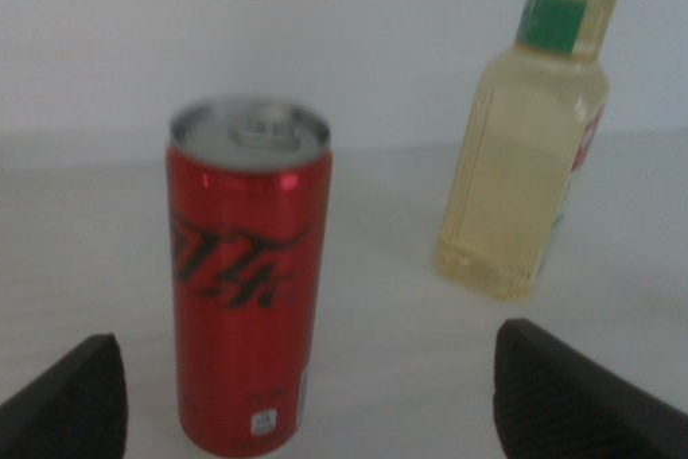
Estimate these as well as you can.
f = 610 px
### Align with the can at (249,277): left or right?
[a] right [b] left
b

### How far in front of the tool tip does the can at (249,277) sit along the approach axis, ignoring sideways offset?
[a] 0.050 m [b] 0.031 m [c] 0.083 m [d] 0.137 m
c

